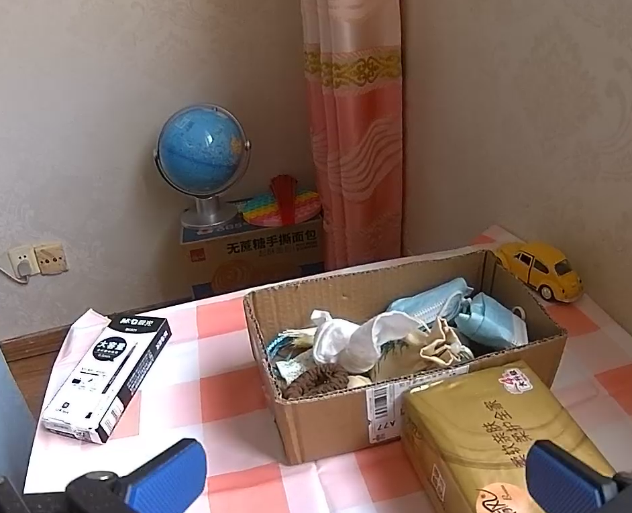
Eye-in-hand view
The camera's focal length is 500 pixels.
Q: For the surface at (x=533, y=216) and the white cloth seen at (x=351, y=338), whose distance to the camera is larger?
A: The surface at (x=533, y=216).
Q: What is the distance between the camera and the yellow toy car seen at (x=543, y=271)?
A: Approximately 492 millimeters.
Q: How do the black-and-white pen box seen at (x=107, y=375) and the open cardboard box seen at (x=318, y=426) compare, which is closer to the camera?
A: The open cardboard box.
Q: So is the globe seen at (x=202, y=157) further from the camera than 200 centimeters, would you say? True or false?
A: False.
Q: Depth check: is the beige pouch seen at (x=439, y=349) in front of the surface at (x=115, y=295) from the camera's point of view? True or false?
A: True.
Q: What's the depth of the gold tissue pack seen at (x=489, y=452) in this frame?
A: Approximately 259 millimeters.
